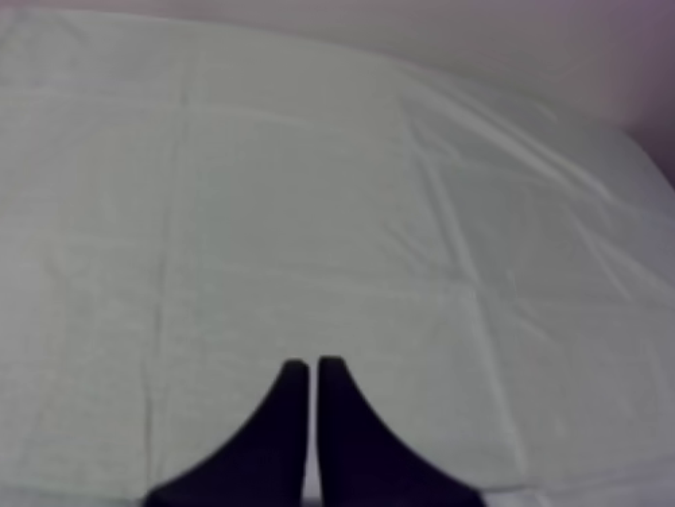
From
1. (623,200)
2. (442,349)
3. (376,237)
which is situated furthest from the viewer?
(623,200)

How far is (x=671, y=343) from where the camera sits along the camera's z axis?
0.407m

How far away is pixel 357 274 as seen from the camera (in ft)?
1.194

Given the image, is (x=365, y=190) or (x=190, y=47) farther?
(x=190, y=47)

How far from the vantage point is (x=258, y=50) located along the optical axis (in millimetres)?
550

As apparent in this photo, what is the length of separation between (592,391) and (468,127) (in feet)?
1.066

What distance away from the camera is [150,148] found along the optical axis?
397 millimetres

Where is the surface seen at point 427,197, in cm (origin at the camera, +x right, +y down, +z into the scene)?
(7.8, -4.8, 44.8)

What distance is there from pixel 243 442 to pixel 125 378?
223mm

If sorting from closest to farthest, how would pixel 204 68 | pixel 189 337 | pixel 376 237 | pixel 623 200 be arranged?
pixel 189 337
pixel 376 237
pixel 204 68
pixel 623 200

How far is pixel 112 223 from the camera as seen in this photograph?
33.7cm

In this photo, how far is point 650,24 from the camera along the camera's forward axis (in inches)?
23.58

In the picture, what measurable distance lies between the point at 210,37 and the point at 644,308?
537 mm

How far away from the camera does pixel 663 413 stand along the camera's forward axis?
344 millimetres

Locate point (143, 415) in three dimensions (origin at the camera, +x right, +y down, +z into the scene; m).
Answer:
(-0.102, 0.085, 0.253)

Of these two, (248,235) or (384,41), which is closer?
(248,235)

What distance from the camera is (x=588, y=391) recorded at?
34.1cm

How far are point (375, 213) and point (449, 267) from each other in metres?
0.072

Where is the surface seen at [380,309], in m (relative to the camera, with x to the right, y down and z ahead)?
(0.029, 0.037, 0.347)

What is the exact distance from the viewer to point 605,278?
44.2cm

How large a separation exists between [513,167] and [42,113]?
0.465 meters

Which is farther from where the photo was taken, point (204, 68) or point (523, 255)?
point (204, 68)

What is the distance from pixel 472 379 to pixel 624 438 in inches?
5.05
